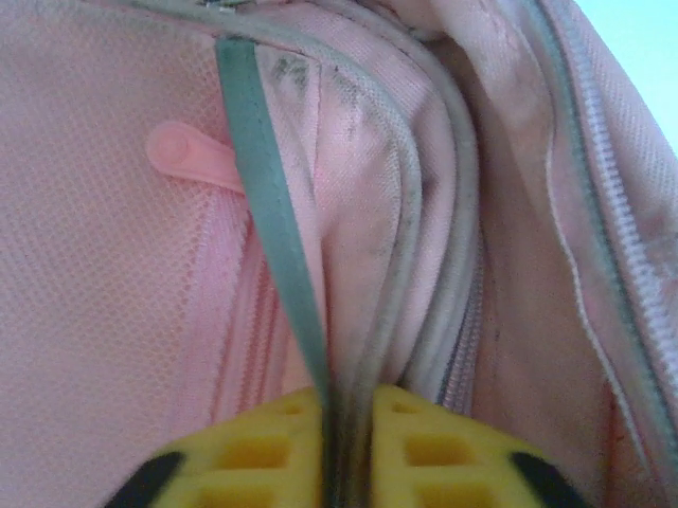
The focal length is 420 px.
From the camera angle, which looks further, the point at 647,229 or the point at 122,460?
the point at 122,460

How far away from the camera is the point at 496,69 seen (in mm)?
88

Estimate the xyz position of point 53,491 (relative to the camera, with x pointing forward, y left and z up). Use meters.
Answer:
(0.103, 0.070, -0.058)

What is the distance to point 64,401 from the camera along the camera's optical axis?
0.10 m

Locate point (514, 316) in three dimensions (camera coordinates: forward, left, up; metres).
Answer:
(0.099, -0.042, -0.014)

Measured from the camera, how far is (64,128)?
11.0 centimetres

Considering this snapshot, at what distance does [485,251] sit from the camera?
0.10 metres

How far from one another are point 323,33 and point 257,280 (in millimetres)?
65

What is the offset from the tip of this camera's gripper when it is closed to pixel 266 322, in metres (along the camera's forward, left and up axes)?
(0.010, 0.019, 0.018)

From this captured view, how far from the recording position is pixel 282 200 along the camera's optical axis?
9.5 cm

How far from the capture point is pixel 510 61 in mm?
86

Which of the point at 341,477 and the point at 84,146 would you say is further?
the point at 84,146

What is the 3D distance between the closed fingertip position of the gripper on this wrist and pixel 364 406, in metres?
0.008

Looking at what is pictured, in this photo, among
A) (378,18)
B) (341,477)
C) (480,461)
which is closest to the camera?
(480,461)

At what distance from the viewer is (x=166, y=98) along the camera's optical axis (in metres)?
0.11

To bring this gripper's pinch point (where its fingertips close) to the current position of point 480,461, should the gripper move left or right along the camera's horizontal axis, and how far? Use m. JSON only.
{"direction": "right", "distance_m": 0.020}

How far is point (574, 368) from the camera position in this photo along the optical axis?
0.09 metres

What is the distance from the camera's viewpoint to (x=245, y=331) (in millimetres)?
104

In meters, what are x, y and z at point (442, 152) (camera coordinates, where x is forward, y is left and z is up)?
(0.099, -0.025, 0.024)

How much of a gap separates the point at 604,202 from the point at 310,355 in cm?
6.5

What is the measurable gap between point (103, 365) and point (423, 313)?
8.0 cm

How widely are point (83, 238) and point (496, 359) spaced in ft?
0.36

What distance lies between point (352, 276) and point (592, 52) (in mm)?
65

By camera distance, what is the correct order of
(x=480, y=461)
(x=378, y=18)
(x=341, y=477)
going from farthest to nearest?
(x=378, y=18), (x=341, y=477), (x=480, y=461)

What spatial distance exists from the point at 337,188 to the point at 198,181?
0.119 ft
